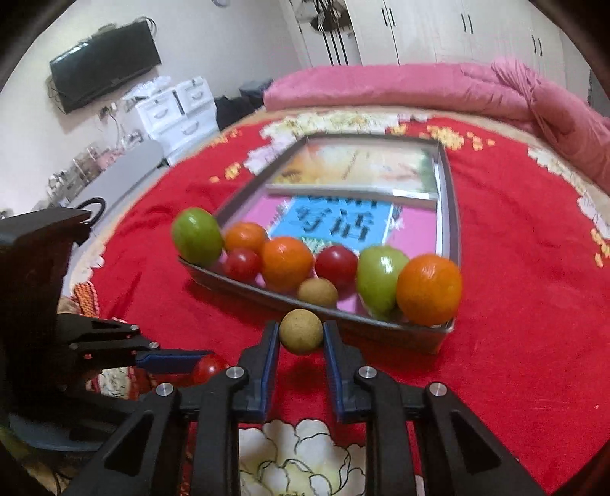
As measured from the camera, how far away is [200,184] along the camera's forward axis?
1.156 ft

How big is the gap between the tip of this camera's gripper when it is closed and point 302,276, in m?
0.044

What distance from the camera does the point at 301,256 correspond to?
160 millimetres

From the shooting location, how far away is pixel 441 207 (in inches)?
7.94

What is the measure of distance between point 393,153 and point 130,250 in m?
0.414

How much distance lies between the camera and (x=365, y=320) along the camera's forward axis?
4.71 inches

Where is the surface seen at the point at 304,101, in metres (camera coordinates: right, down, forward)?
(0.005, -0.543, 0.629)

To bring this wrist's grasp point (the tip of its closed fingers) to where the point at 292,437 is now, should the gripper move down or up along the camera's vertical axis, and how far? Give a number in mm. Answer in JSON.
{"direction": "down", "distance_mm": 66}

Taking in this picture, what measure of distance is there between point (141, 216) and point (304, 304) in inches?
15.07

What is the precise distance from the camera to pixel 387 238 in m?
0.196

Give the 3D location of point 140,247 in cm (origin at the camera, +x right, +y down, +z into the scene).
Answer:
(-24.1, -2.9, 28.7)

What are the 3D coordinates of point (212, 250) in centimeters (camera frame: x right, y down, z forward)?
(-7.3, -1.4, 18.1)

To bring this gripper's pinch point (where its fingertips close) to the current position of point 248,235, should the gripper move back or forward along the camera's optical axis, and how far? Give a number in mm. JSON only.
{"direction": "forward", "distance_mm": 60}

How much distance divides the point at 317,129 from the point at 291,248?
366mm

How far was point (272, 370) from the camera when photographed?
0.267 ft

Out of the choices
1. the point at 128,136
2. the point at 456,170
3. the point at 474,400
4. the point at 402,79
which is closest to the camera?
the point at 474,400

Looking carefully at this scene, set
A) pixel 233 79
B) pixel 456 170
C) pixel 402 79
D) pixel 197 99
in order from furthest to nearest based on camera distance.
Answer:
1. pixel 233 79
2. pixel 197 99
3. pixel 402 79
4. pixel 456 170

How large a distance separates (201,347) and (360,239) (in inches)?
6.41

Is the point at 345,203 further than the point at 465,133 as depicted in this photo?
No

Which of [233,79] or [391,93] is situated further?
[233,79]

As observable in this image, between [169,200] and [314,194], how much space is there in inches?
10.58

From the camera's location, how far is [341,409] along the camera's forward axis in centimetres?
6.0

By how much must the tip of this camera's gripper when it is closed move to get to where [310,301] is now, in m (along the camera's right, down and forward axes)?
(0.004, -0.014, 0.018)

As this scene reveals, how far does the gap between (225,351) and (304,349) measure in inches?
3.29

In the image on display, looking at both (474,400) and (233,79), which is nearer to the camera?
(474,400)

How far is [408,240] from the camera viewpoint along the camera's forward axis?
7.44 inches

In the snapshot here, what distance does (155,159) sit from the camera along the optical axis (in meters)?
1.001
